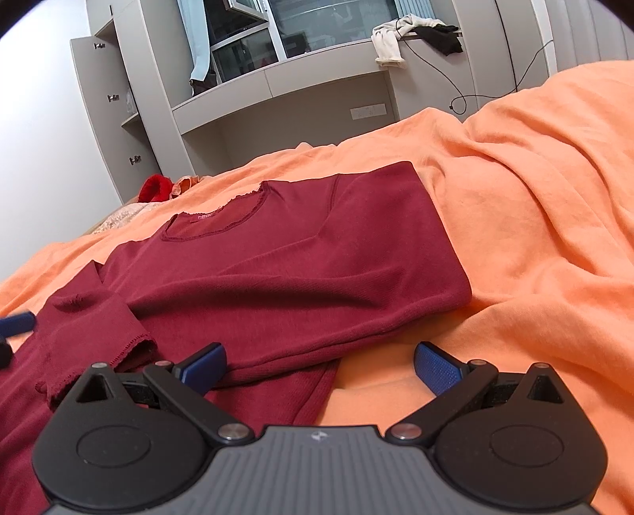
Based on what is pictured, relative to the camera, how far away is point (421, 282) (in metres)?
0.168

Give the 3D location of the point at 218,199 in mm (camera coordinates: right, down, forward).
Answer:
(-165, -118, 433)

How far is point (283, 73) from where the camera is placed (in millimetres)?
1388

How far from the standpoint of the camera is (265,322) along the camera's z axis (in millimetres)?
172

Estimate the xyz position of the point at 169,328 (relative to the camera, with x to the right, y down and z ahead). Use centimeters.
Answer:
(-11.0, 3.9, 18.8)

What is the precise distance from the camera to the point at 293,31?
1.805m

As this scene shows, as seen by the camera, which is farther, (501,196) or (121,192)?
(121,192)

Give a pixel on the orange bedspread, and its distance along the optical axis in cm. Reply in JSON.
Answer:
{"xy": [535, 222], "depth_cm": 17.2}

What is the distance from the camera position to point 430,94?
1320 millimetres

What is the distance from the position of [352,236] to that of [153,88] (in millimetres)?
2129

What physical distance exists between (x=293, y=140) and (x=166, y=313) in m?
2.197

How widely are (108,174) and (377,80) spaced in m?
2.073

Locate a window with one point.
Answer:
(330, 25)

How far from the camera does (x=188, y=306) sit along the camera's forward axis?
198mm

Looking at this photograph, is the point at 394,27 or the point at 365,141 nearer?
the point at 365,141

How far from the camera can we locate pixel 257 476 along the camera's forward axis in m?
0.046

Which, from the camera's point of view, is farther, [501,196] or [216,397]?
[501,196]

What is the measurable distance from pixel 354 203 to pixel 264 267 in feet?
0.298

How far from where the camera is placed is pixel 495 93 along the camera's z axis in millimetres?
1218
